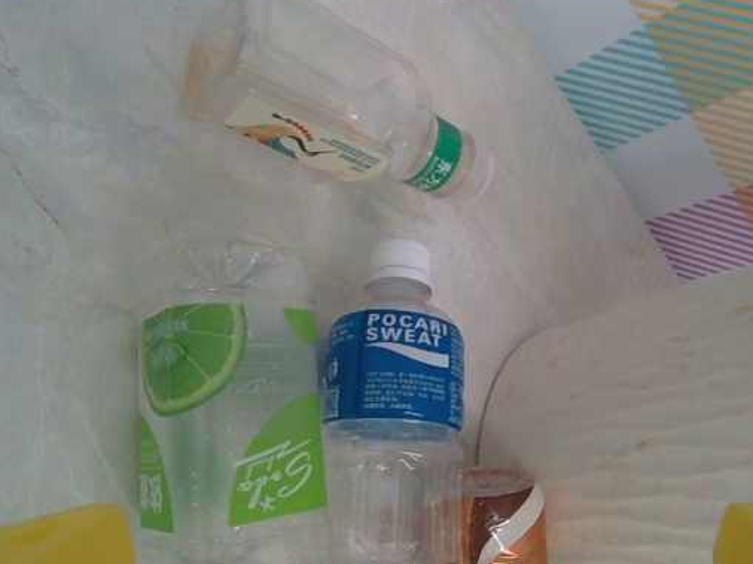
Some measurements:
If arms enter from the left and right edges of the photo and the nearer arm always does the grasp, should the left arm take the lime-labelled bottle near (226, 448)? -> yes
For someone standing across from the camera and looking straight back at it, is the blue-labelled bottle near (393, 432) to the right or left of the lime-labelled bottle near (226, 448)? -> left
